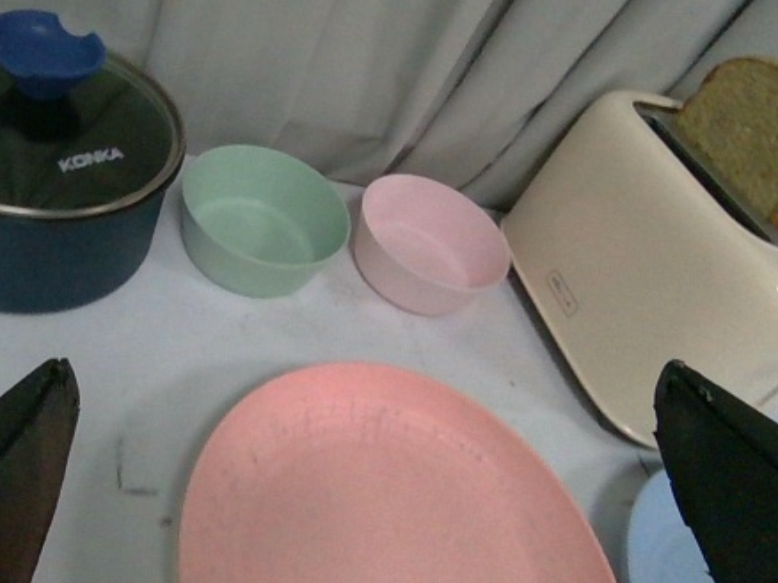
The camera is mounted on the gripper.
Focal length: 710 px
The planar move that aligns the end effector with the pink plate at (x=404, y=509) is 5.4 cm right and 25.9 cm down.
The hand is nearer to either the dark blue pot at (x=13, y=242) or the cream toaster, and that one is the dark blue pot.
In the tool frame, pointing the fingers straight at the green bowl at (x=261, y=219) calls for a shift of 2.7 cm left and 19.6 cm down.
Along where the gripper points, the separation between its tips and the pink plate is 17.4 cm.
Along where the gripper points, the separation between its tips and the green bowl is 37.8 cm.
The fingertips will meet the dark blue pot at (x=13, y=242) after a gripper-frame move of 14.5 cm left, 11.8 cm down and 22.1 cm forward.
